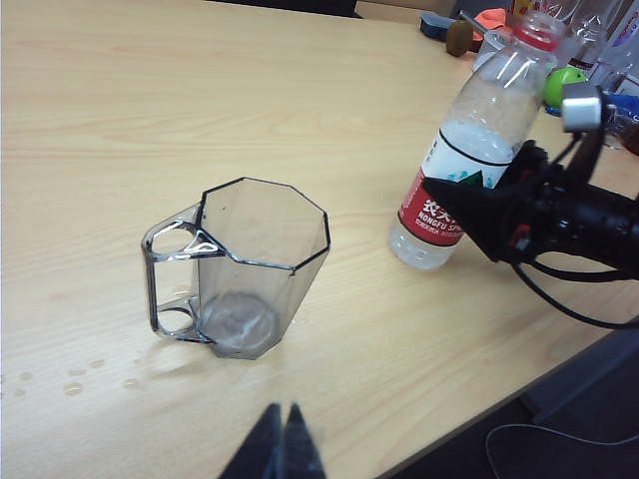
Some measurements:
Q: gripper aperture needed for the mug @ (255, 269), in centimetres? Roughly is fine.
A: I'd estimate 10 cm.
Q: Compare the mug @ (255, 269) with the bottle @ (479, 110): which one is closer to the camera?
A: The closer one is the mug.
